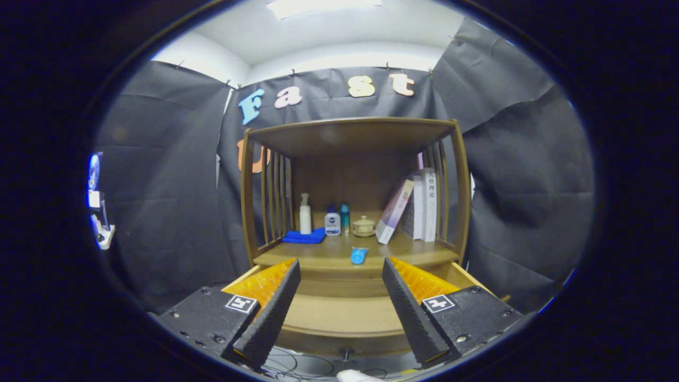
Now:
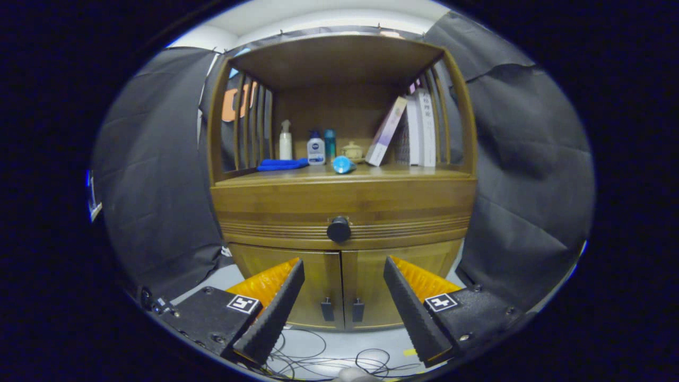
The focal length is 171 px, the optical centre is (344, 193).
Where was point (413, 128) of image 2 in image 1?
[418, 208]
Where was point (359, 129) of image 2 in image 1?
[371, 201]
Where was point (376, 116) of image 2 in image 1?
[386, 189]
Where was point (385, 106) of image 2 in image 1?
[394, 181]
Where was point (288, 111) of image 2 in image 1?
[306, 180]
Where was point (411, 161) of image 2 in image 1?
[415, 237]
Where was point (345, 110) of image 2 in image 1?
[358, 183]
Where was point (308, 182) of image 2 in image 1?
[332, 272]
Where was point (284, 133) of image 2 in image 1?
[304, 206]
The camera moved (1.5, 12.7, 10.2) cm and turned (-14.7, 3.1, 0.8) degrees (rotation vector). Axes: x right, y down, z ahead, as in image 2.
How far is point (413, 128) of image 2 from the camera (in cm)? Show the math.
In image 1: (418, 208)
Lens distortion: too large to triangulate
Depth by eye ~ 41.9 cm
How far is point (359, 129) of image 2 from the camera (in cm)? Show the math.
In image 1: (371, 201)
Lens distortion: too large to triangulate
Depth by eye ~ 57.5 cm
